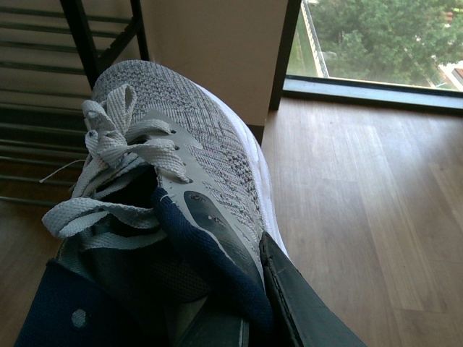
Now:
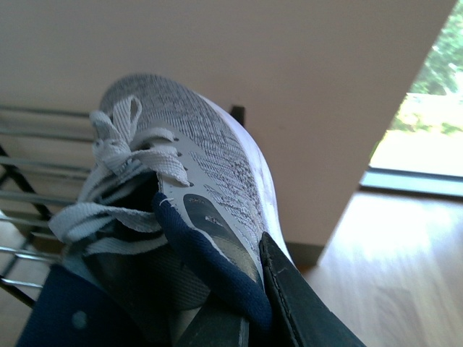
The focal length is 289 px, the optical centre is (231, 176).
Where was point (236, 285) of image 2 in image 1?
on the gripper
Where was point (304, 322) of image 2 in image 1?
on the gripper
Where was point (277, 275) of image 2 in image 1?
on the gripper
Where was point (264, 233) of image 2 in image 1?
on the gripper
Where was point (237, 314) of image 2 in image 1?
on the gripper
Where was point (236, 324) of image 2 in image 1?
on the gripper
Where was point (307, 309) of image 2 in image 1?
on the gripper
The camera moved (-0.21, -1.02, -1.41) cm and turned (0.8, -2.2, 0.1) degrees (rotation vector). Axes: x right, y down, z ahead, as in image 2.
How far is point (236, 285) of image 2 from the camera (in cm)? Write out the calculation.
Same point in image 1: it moves with the camera, so can't triangulate
Depth ≈ 6.6 cm
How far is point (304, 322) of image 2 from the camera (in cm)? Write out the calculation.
Same point in image 1: it moves with the camera, so can't triangulate
Depth ≈ 6.1 cm
